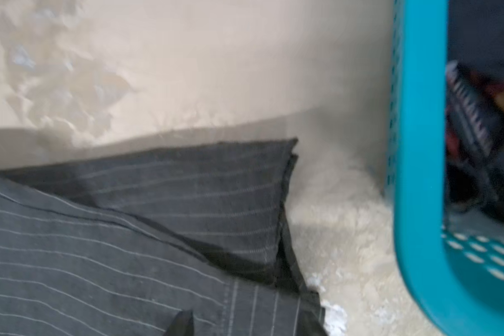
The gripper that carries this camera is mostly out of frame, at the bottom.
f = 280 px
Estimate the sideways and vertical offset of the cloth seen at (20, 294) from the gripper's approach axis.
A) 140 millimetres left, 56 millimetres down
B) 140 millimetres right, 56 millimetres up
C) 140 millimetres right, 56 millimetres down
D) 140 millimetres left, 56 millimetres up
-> A)
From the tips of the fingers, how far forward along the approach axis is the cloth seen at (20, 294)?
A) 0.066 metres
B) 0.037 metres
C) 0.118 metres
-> A)
